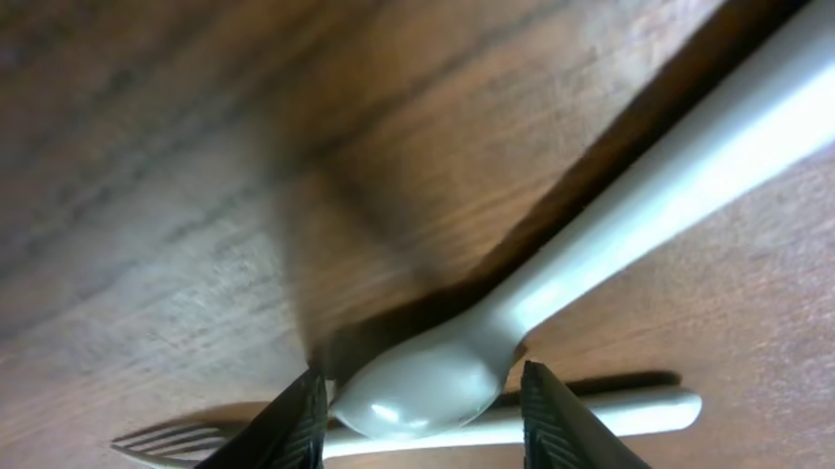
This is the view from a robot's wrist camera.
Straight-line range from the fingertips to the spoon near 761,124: 7.8 cm.
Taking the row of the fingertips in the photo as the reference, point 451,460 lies below it.
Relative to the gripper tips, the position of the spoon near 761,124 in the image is higher.
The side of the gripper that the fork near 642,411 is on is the right.
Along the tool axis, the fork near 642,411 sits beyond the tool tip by 0.8 cm.
